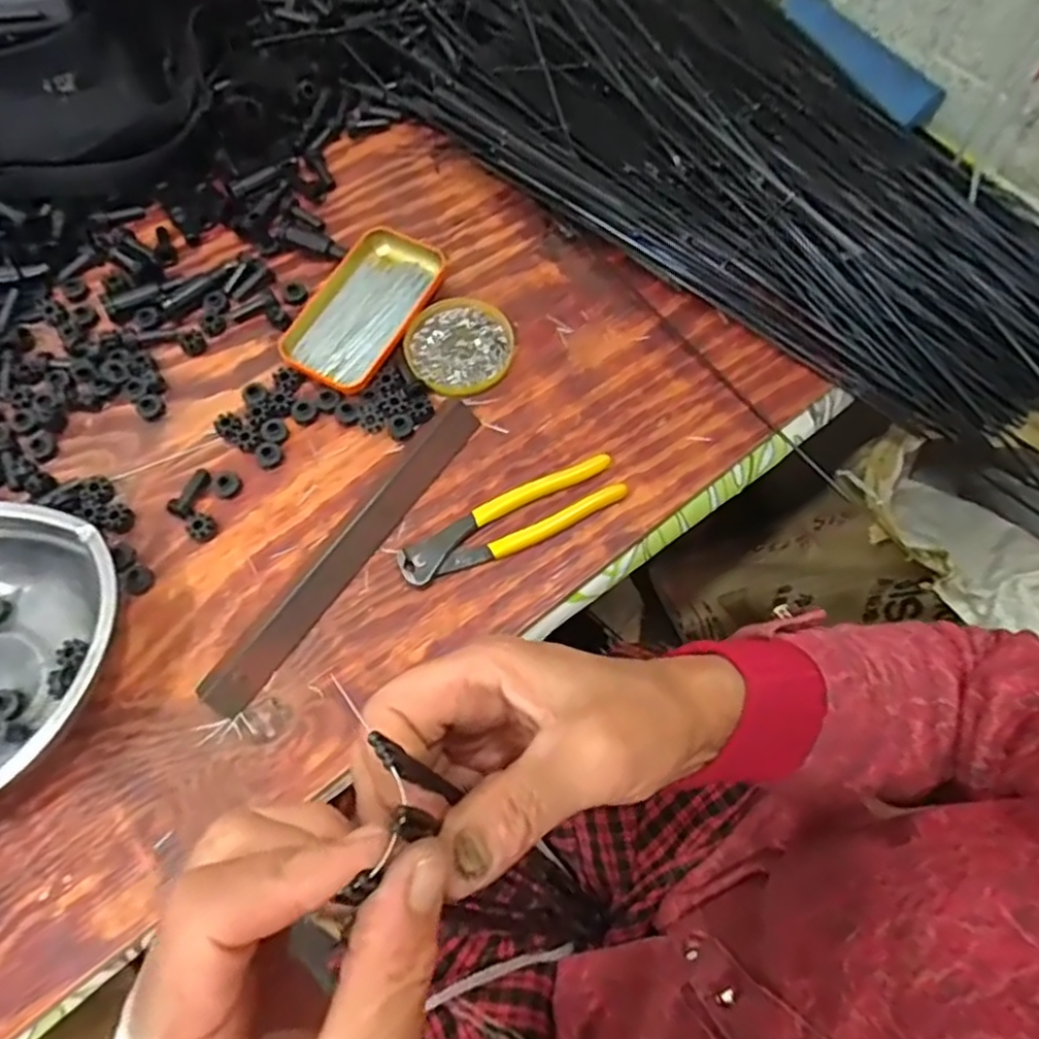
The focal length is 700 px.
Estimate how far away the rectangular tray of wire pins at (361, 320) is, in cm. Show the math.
Edges: (413, 239), (310, 378)
True size parallel to the image plane ~ 13.6 cm
Size in the image = sqrt((413 - 310)**2 + (378 - 239)**2) = 173 px
Depth = focal length * true size / size in the image = 700 * 13.6 / 173 = 55.0 cm
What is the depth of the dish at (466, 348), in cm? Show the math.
Edges: (402, 348), (515, 348)
True size parallel to the image plane ~ 8.8 cm
Size in the image = 515 - 402 = 113 px
Depth = focal length * true size / size in the image = 700 * 8.8 / 113 = 54.5 cm
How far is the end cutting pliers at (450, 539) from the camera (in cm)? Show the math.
Edges: (403, 578), (612, 460)
True size parallel to the image plane ~ 16.8 cm
Size in the image = sqrt((612 - 403)**2 + (578 - 460)**2) = 240 px
Depth = focal length * true size / size in the image = 700 * 16.8 / 240 = 49.0 cm
